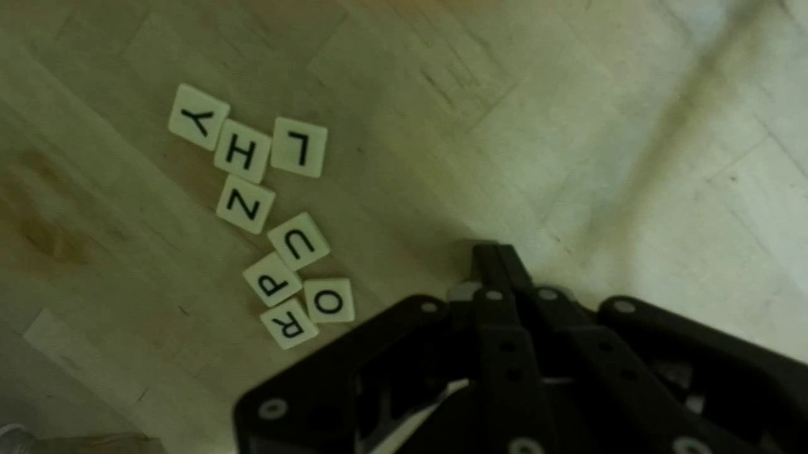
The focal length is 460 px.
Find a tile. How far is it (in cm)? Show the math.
Position in the image: (200, 112)
Edges: (173, 105), (221, 128)
Size in pixels = √((221 − 173)² + (128 − 105)²) = 53 px
Physical size ≈ 1.9 cm
Depth = focal length × physical size / size in pixels = 460 × 1.9 / 53 = 16.5 cm
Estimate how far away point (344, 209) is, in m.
0.177
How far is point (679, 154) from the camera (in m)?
0.156
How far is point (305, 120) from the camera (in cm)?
16.7
